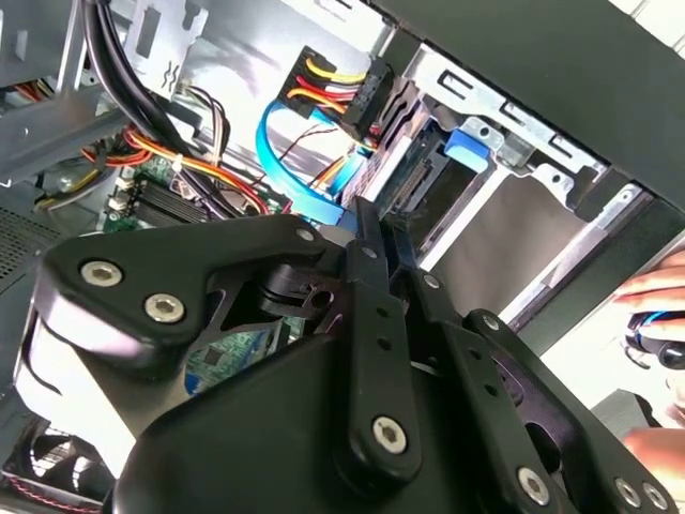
If you measured straight from the surface at column 481, row 398 to the surface at column 450, row 151 with a ruler, what would you get? [centimetres] Answer in a sentence.
Measured point to point, the surface at column 481, row 398 and the surface at column 450, row 151 are 10.5 cm apart.

So how much further back is the surface at column 541, row 346 than the surface at column 481, row 398, then? [centimetres] Answer in a sentence.
Taking the surface at column 481, row 398 as the reference, the surface at column 541, row 346 is farther away by 11.2 cm.

how far away is the surface at column 442, row 404 from the camera in this shot
[centimetres] Answer in a sentence.
The surface at column 442, row 404 has a depth from the camera of 8.4 cm.

